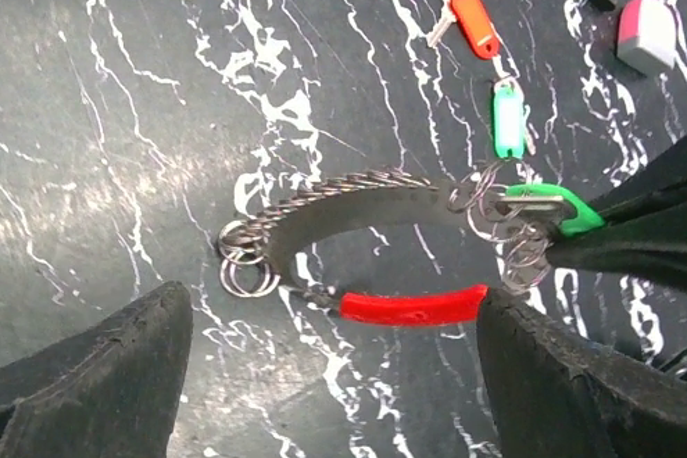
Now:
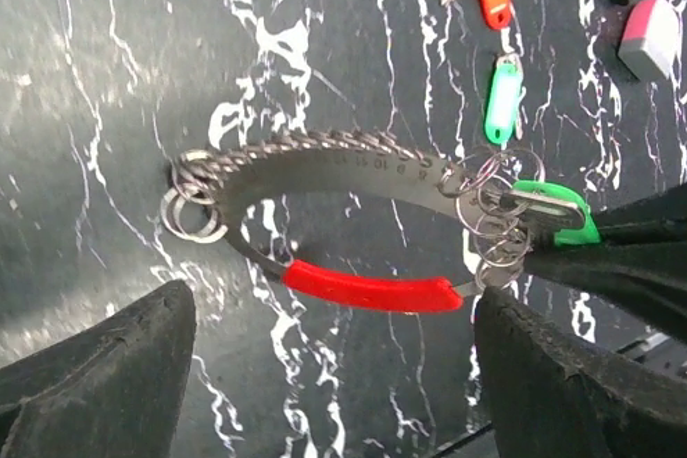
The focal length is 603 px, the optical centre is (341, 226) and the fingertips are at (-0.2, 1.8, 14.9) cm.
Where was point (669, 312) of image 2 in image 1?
out of view
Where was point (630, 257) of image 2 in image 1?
[630, 232]
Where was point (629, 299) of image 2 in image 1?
[652, 272]
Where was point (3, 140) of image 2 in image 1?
[60, 239]
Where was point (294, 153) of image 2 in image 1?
[320, 202]
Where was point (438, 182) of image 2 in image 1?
[448, 202]
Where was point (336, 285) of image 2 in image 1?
[380, 308]
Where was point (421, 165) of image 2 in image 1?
[430, 190]
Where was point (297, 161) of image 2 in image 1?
[321, 209]
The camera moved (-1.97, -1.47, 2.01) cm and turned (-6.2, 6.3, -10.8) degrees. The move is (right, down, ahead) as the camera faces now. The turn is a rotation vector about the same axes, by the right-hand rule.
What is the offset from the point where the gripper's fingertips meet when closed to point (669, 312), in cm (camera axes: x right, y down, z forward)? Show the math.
Same point in image 1: out of view, so can't triangulate
Depth ~ 18.9 cm
Right of the camera = (x - centre x) * depth / focal length = (669 - 341) * 18.9 / 603 = 10.3 cm
Down from the camera = (y - centre y) * depth / focal length = (312 - 226) * 18.9 / 603 = 2.7 cm
Offset = (right, down, depth) - fingertips = (10.3, 2.7, 18.9) - (-0.2, 1.8, 14.9) = (10.5, 0.9, 4.0) cm
Between the fingers? no
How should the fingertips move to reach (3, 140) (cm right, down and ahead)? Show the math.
Same point in image 1: (60, 239)
Lens distortion: small
With the camera's turn undone = (60, 239) rotated by (6.2, -6.3, 10.8) degrees = (-19, 109)
Disparity in y = 109 - 140 = -31 px
Pixels from centre = 109 - 226 = -117 px
Depth = (focal length * move down - pixels from centre * move ahead) / disparity = (603 * (-1.47) - (-117) * 2.01) / (-31) = (-886.41 - (-235.17)) / (-31) = -651.24 / (-31) = 21.0 cm
Right of the camera = (x - centre x) * depth / focal length = (3 - 341) * 21.0 / 603 = -11.8 cm
Down from the camera = (y - centre y) * depth / focal length = (140 - 226) * 21.0 / 603 = -3.0 cm
Offset = (right, down, depth) - fingertips = (-11.8, -3.0, 21.0) - (-0.2, 1.8, 14.9) = (-11.6, -4.8, 6.1) cm
Between the fingers? no
